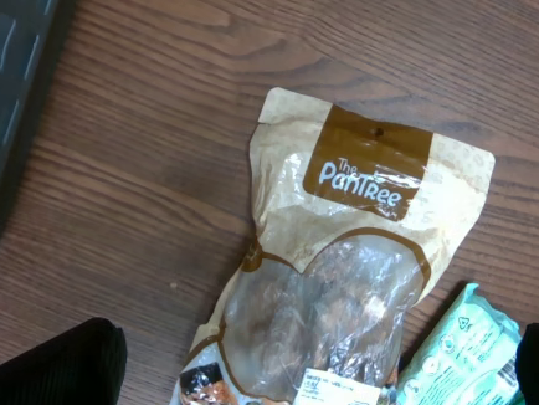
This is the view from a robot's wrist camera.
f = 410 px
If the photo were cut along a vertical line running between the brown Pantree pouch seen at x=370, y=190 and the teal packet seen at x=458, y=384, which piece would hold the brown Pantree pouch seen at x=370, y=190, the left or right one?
left
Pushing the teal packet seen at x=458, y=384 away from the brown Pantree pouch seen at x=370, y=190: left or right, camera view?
right
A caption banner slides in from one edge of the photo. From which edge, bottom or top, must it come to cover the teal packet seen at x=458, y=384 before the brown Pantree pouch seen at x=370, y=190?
bottom
